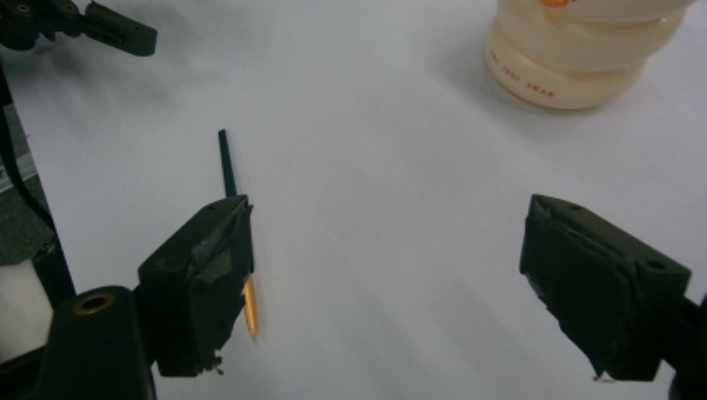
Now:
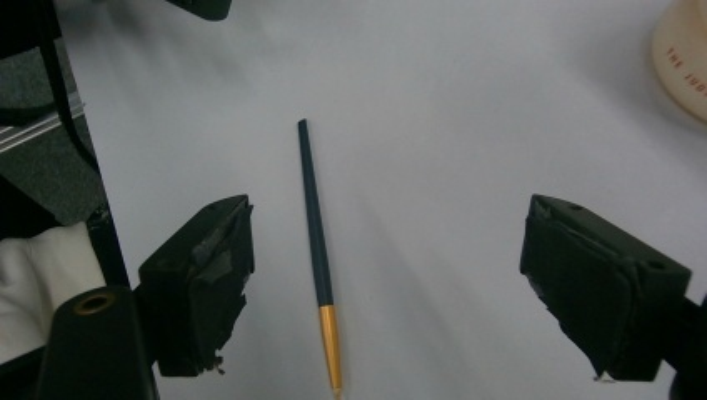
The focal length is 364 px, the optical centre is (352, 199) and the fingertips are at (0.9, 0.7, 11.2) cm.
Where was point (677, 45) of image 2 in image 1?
[494, 48]
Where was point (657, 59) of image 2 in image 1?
[487, 57]
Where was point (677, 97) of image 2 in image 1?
[506, 86]
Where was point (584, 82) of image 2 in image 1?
[442, 81]
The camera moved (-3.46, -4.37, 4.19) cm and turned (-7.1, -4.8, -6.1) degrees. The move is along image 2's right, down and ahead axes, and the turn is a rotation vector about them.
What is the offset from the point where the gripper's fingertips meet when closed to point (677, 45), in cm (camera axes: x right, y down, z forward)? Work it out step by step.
Match in image 1: (494, 48)
Lens distortion: small
Without the rotation = (494, 48) rotated by (7.1, 4.8, 6.1) degrees = (560, 4)
Shift in x = 560 - 677 = -117 px
Pixels from centre = 560 - 352 = 208 px
Depth = (focal length * move right - pixels from centre * move ahead) / shift = (364 * (-3.46) - 208 * 4.19) / (-117) = (-1259.44 - 871.52) / (-117) = -2130.96 / (-117) = 18.2 cm
Right of the camera: about 16.4 cm
Down from the camera: about -7.8 cm
From the fingertips = (right, down, depth) - fingertips = (16.4, -7.8, 18.2) - (0.9, 0.7, 11.2) = (15.5, -8.5, 7.0) cm
Between the fingers? no
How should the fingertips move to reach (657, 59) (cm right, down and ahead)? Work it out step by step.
Match in image 1: (487, 57)
Lens distortion: small
Without the rotation = (487, 57) rotated by (7.1, 4.8, 6.1) degrees = (551, 14)
Shift in x = 551 - 657 = -106 px
Pixels from centre = 551 - 352 = 199 px
Depth = (focal length * move right - pixels from centre * move ahead) / shift = (364 * (-3.46) - 199 * 4.19) / (-106) = (-1259.44 - 833.81) / (-106) = -2093.25 / (-106) = 19.7 cm
Right of the camera: about 16.7 cm
Down from the camera: about -7.7 cm
From the fingertips = (right, down, depth) - fingertips = (16.7, -7.7, 19.7) - (0.9, 0.7, 11.2) = (15.8, -8.4, 8.5) cm
Between the fingers? no
